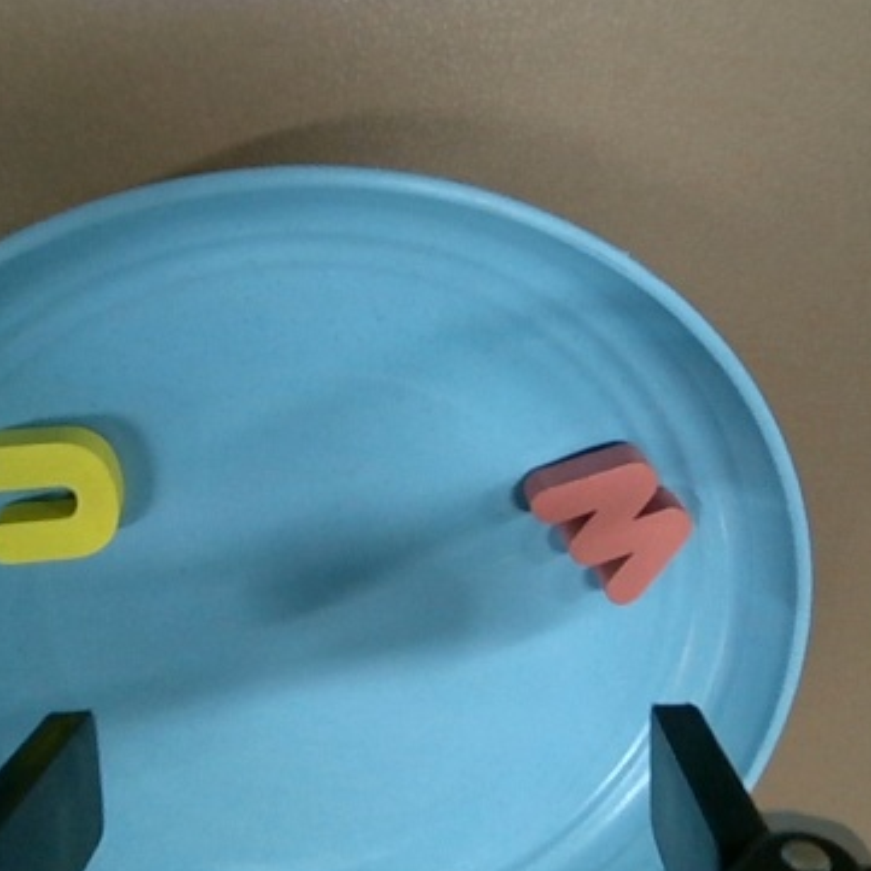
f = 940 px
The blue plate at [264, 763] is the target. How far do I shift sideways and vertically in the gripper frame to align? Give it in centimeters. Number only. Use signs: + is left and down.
[+2.7, +2.8]

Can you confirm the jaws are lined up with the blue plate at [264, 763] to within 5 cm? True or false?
True.

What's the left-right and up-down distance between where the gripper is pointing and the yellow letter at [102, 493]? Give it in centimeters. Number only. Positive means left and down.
[+4.9, -3.9]

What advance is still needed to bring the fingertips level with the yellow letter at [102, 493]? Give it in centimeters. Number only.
0.6

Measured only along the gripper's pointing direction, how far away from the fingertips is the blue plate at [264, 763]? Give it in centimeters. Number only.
3.5

